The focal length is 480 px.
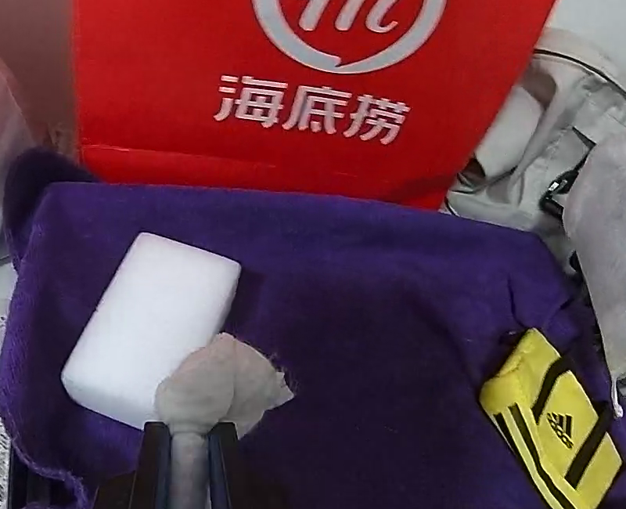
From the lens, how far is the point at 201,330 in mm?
185

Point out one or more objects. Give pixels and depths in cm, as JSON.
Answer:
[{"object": "red bag", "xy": [312, 5], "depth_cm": 18.6}]

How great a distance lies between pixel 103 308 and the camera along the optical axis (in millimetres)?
178

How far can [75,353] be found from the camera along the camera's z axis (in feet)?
0.54

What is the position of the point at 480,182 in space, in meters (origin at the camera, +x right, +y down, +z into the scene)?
(0.120, -0.052, 0.325)

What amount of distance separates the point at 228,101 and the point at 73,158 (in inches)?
3.46

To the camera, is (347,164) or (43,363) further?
(347,164)

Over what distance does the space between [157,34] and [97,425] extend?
0.17 m

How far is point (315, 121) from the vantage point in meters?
0.24

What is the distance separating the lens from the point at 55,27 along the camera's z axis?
0.699ft

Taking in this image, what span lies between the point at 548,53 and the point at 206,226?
0.24 m

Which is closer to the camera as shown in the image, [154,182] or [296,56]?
[296,56]

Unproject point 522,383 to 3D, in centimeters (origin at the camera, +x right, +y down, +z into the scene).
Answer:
(11.2, 6.1, 22.8)

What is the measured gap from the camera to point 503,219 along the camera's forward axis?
333 mm

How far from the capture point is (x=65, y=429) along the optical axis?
15.0 cm

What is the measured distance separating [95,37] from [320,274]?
16.9 cm

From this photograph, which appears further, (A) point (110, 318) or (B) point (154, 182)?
(B) point (154, 182)

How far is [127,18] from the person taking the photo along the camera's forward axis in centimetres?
17.3
